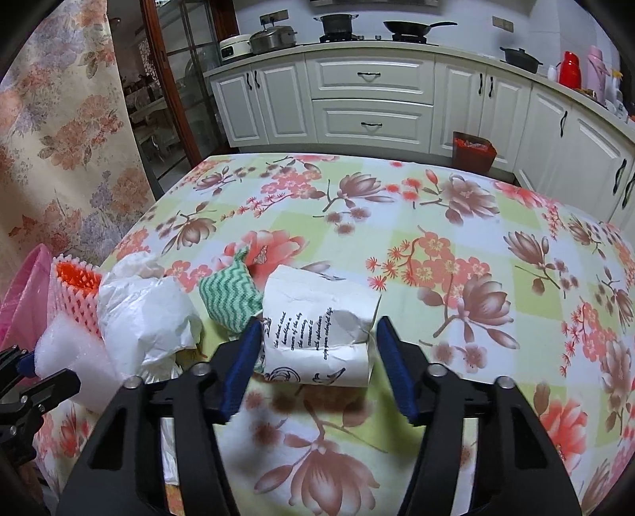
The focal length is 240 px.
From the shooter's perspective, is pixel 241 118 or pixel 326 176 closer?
pixel 326 176

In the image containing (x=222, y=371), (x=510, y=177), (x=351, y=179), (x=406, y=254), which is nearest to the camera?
(x=222, y=371)

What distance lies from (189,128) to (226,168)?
5.461 ft

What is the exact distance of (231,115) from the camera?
1.515 metres

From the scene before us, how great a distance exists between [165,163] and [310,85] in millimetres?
1920

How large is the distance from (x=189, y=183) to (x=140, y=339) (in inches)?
11.88

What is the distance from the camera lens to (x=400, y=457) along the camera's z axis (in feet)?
0.322

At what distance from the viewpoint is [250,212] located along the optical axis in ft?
0.838

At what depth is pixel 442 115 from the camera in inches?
42.88

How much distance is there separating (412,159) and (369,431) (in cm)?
158.1

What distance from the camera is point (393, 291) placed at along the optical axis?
171 millimetres

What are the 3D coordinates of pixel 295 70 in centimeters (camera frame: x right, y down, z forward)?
(-14.2, -116.5, 115.0)

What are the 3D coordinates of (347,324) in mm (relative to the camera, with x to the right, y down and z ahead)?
(13, 28, 108)

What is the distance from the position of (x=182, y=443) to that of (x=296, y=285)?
0.310 feet

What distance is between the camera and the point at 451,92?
0.961 meters

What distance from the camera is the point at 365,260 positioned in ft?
0.630

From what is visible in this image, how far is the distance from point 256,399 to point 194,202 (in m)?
0.267

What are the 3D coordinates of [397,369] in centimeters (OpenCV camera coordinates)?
(2.9, 4.0, 8.2)

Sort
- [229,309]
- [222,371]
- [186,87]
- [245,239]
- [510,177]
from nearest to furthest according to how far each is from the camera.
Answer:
1. [222,371]
2. [229,309]
3. [245,239]
4. [510,177]
5. [186,87]

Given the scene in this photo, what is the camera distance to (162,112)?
6.265 feet

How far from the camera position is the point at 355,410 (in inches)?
4.79

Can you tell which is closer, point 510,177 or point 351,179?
point 351,179

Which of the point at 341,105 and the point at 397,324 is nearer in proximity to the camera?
the point at 397,324
